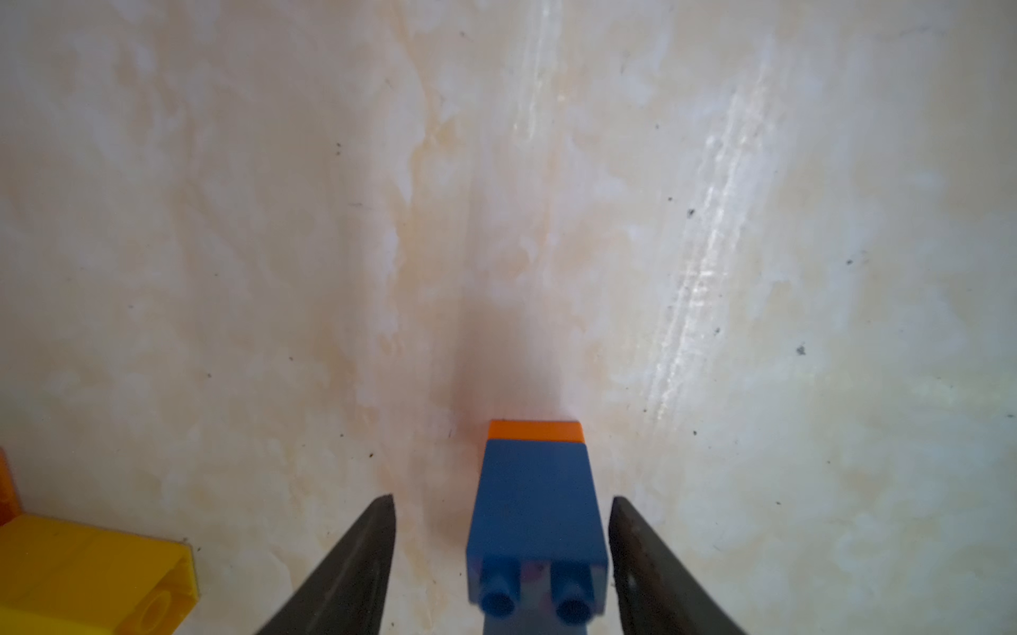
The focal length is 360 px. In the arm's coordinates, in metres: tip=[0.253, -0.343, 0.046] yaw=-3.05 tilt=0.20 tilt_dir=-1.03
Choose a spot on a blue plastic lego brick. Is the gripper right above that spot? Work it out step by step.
Blue plastic lego brick: at (534, 547)
Where the gripper would land: (501, 512)
Offset right in the image ≈ 0.008 m
Offset up in the image ≈ 0.004 m
Image right, in the arm's axes = (cos(yaw), sin(yaw)) = (cos(-3.05), sin(-3.05)) = (-0.996, -0.091)
Image up, in the arm's axes = (-sin(yaw), cos(yaw)) = (0.091, -0.996)
Move = offset right · image right + offset up · image up = 0.008 · (-0.996, -0.091) + 0.004 · (0.091, -0.996) = (-0.008, -0.005) m
New position = tip + move = (0.253, -0.343) + (-0.008, -0.005) = (0.245, -0.348) m
Length of the move = √((-0.008)² + (-0.005)²) = 0.009 m
Lined up (within 0.02 m)? 0.009 < 0.02, so yes
